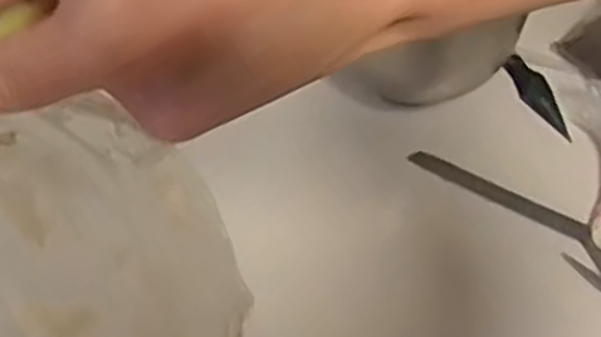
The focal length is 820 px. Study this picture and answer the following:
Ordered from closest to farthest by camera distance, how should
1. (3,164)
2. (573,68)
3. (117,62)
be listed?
1. (117,62)
2. (3,164)
3. (573,68)

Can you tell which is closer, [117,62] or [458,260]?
[117,62]

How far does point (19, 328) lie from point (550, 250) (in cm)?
65.4

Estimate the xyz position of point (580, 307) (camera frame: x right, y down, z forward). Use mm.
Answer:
(291, 144, 855)

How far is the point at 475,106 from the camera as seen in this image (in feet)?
3.381

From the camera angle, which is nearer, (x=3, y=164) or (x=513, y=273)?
(x=3, y=164)

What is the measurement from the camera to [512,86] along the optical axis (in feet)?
3.272

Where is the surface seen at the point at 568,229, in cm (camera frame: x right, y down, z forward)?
(28.9, 6.5, 88.1)

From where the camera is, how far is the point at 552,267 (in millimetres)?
873

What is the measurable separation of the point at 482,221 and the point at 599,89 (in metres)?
0.209

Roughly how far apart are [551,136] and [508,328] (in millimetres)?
248

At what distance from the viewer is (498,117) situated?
1018mm

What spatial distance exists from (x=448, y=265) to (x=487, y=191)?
9.2 centimetres

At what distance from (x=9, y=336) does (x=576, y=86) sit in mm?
772

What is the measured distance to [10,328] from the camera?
1.149 feet

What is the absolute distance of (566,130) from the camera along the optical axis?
96.8 centimetres

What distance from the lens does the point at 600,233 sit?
0.882 m

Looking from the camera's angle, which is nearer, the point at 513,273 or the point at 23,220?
the point at 23,220

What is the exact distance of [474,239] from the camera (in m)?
0.900

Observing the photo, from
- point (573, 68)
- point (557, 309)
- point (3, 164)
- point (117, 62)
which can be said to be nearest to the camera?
point (117, 62)

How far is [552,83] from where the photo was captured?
987mm

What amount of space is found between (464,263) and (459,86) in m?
0.194

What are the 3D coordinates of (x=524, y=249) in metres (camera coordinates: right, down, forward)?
(0.242, 0.087, 0.883)
